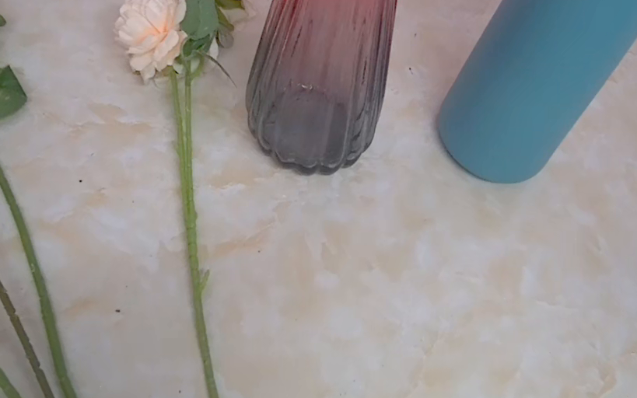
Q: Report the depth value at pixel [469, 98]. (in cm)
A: 39.2 centimeters
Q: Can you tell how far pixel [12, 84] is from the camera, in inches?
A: 15.2 inches
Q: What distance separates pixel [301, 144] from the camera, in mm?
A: 370 millimeters
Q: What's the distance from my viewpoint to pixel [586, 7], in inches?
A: 11.7 inches
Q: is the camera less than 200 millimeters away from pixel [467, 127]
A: no
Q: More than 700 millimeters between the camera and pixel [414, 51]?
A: no
